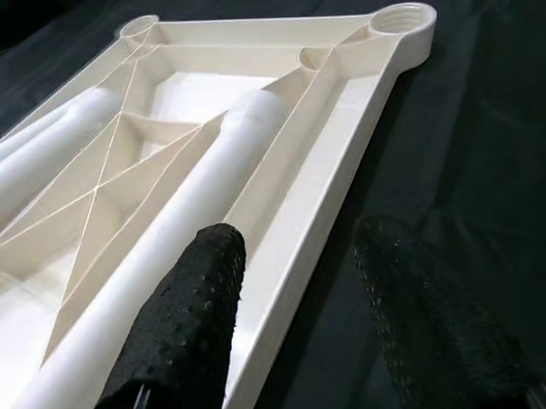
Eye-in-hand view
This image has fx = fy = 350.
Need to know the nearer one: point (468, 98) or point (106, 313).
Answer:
Point (106, 313)
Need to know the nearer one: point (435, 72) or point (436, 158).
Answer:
Point (436, 158)
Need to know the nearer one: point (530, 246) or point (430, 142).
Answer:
Point (530, 246)
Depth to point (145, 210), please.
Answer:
Approximately 198 millimetres
